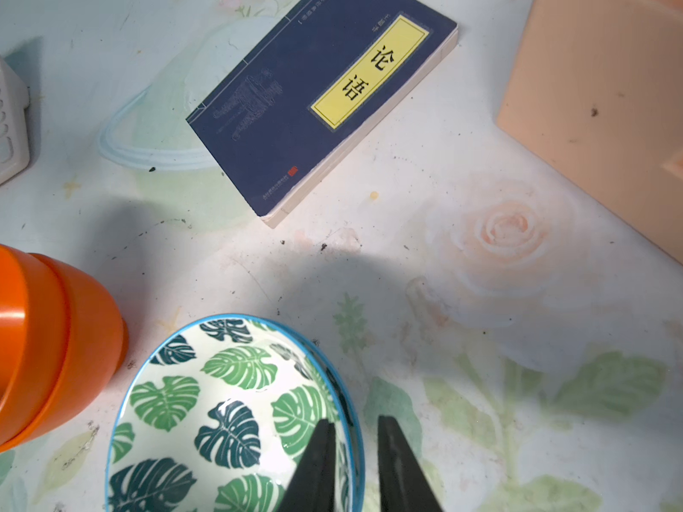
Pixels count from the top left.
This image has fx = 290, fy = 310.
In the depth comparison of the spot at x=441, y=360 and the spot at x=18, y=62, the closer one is the spot at x=441, y=360.
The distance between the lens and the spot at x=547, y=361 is 6.1 inches.
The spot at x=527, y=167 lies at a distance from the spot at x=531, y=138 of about 0.7 inches.
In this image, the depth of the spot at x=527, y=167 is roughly 7.1 inches.
